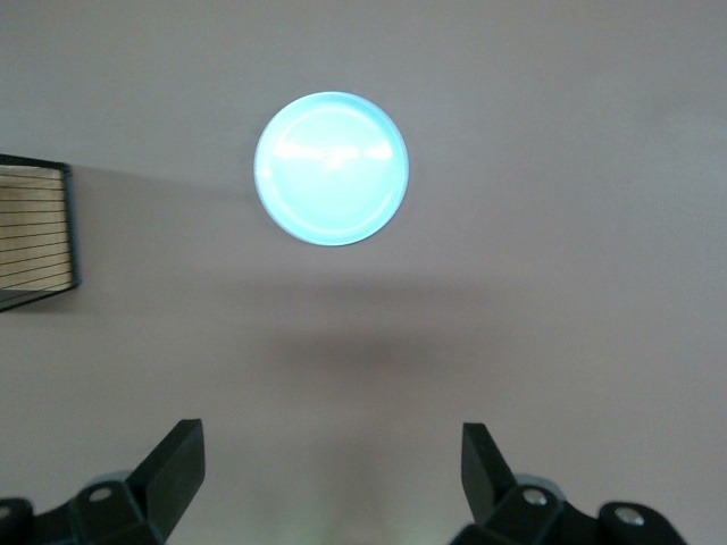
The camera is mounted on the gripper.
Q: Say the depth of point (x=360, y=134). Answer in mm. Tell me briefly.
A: From the lens, point (x=360, y=134) is about 551 mm away.
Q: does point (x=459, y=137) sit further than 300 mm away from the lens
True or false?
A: True
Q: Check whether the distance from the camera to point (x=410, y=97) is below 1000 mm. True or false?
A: True
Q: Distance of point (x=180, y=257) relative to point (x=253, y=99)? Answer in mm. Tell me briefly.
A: The Euclidean distance from point (x=253, y=99) to point (x=180, y=257) measures 223 mm.
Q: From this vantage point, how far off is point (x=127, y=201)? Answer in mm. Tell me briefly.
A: Point (x=127, y=201) appears at a camera distance of 557 mm.
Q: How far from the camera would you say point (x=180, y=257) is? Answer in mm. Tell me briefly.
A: The distance from the camera to point (x=180, y=257) is 572 mm.
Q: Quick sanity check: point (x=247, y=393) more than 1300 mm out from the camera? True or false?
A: False
